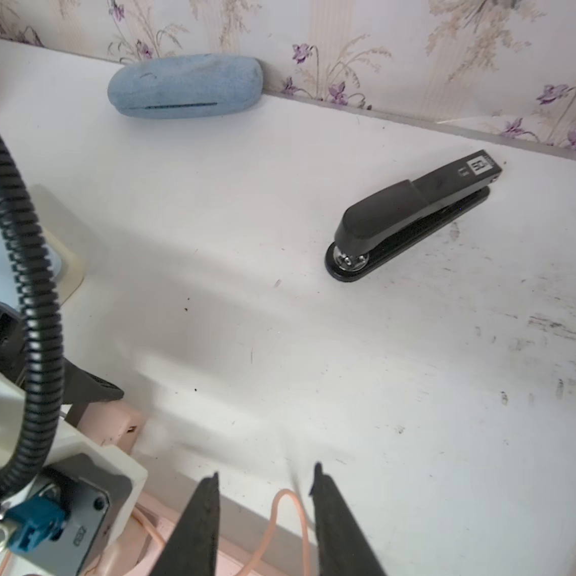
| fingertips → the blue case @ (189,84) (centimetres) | 35 |
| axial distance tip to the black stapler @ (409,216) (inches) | 7 |
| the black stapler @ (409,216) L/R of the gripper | right |
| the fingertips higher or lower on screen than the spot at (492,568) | higher |
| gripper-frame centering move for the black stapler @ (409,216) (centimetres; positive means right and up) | 10, 3 |
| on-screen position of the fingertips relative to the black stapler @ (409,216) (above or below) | below |
